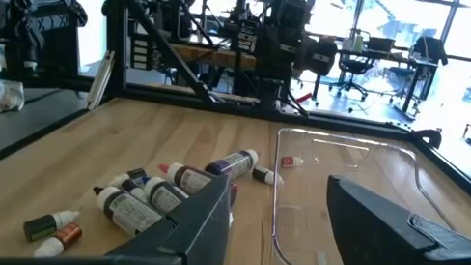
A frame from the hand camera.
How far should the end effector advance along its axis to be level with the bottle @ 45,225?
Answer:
~6.3 inches.
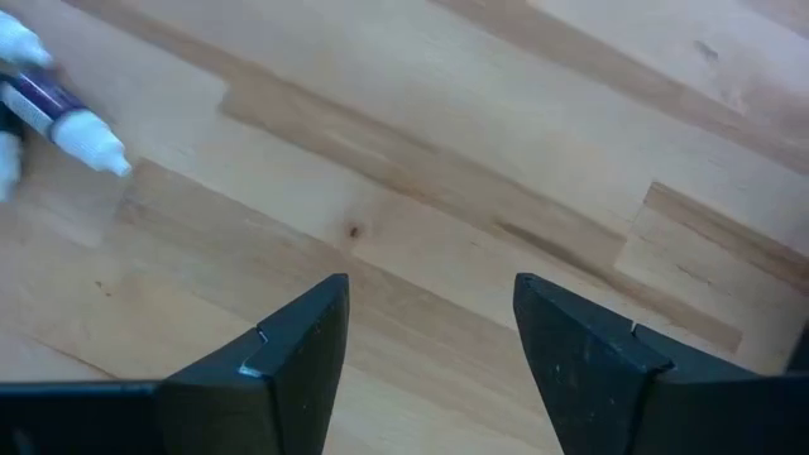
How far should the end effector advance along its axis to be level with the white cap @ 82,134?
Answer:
~2.4 inches.
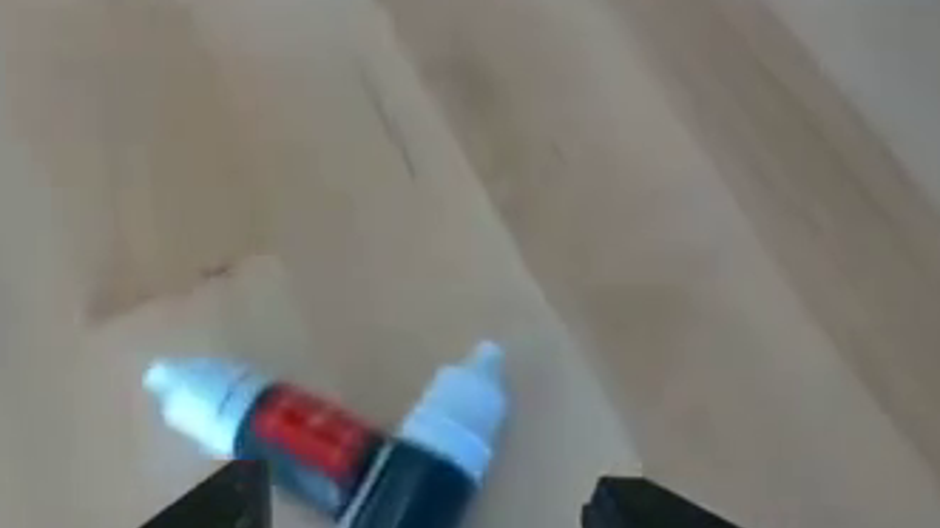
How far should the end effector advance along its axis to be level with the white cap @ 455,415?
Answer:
~2.2 inches.
